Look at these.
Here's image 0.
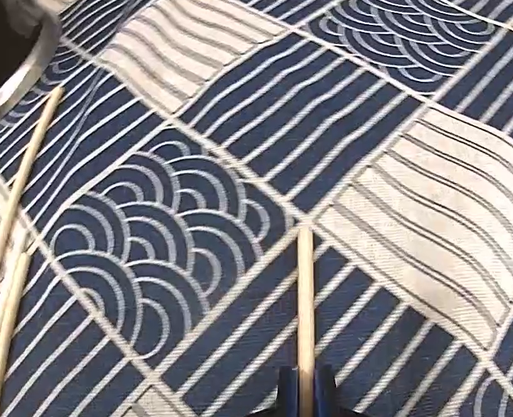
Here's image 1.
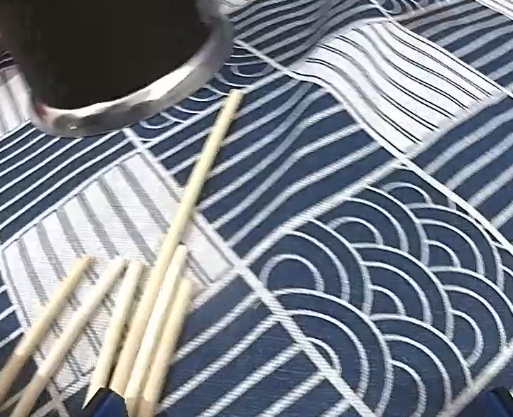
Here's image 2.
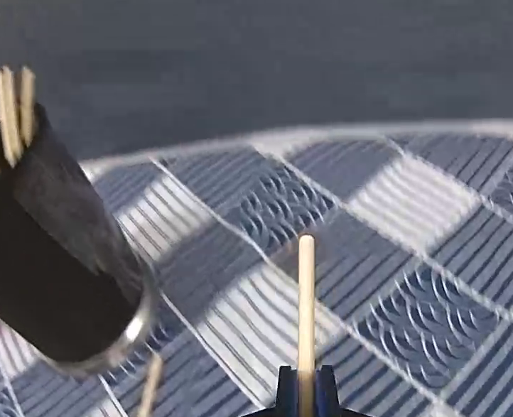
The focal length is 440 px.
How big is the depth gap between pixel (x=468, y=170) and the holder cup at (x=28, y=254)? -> 112 millimetres
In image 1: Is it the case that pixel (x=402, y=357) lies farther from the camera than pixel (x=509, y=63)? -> nope
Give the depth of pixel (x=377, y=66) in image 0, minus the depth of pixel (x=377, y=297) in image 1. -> 53 millimetres
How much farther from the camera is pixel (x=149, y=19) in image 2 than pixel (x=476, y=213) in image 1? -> 181 millimetres
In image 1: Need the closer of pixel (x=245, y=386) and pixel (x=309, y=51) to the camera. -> pixel (x=245, y=386)
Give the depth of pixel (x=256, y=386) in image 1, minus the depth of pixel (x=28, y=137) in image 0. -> -78 millimetres
